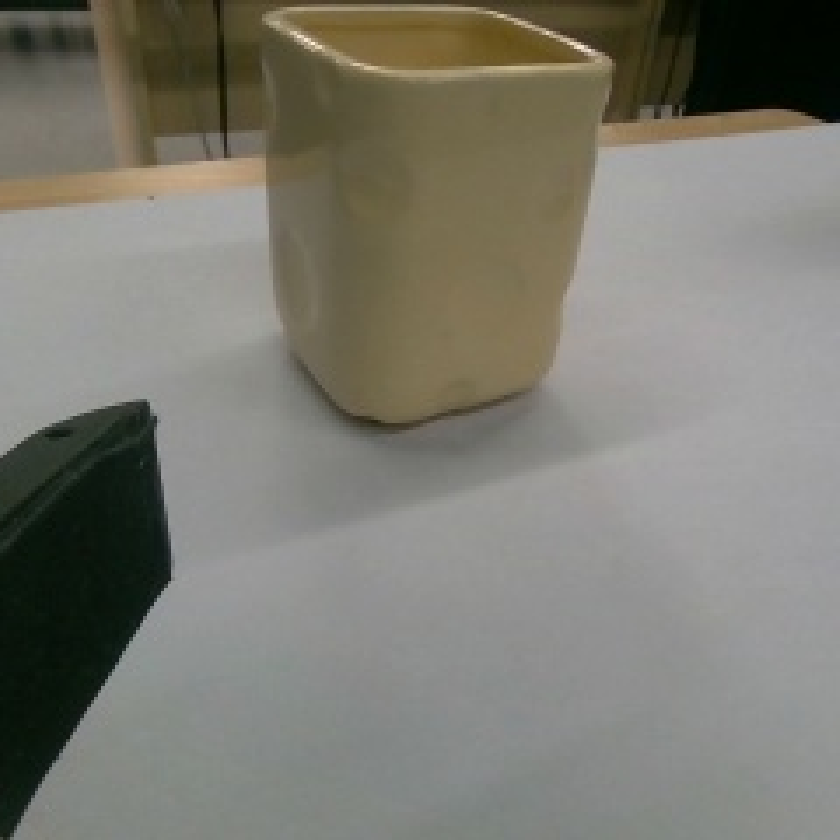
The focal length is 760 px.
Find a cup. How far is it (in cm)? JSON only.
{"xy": [432, 99], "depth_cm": 18.2}
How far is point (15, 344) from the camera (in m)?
0.27
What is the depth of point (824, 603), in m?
0.21
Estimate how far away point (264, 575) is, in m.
0.20
